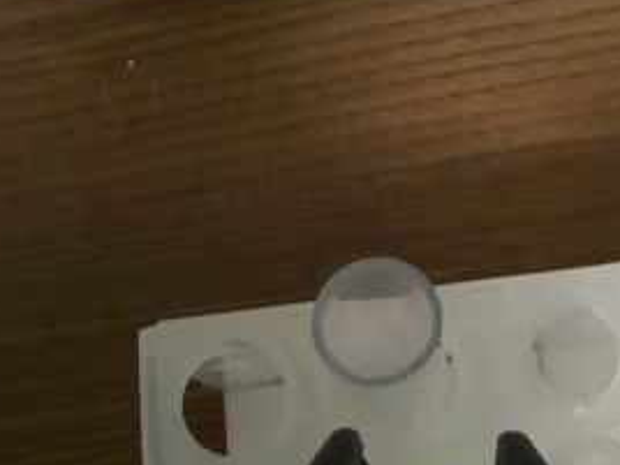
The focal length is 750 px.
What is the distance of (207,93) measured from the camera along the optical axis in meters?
0.26

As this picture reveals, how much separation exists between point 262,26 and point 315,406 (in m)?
0.16

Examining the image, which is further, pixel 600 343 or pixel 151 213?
pixel 151 213

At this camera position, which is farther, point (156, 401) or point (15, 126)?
point (15, 126)

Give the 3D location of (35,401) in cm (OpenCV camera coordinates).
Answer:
(-7.6, 4.7, 22.8)

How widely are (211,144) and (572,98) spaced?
0.399 ft

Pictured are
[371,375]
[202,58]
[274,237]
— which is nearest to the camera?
[371,375]

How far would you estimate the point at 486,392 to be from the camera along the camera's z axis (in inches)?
5.15

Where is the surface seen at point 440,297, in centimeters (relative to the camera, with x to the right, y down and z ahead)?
(2.4, 1.2, 13.6)

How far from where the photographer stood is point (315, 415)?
13.5 centimetres

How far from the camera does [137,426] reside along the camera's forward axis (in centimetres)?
22.3

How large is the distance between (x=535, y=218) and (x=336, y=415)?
0.12 metres

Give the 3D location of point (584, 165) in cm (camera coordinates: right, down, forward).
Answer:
(9.1, -2.2, 23.7)

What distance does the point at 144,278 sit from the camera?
0.779 feet

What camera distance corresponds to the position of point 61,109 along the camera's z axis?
0.841 ft

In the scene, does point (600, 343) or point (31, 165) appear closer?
point (600, 343)

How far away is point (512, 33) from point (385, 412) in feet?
0.55

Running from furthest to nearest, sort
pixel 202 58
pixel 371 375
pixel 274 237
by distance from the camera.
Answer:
1. pixel 202 58
2. pixel 274 237
3. pixel 371 375

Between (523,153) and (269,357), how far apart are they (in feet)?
0.45

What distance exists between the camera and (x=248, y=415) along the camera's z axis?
136mm

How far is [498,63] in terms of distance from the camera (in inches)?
9.85

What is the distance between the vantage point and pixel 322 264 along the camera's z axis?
0.765ft

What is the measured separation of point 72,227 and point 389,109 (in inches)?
4.17
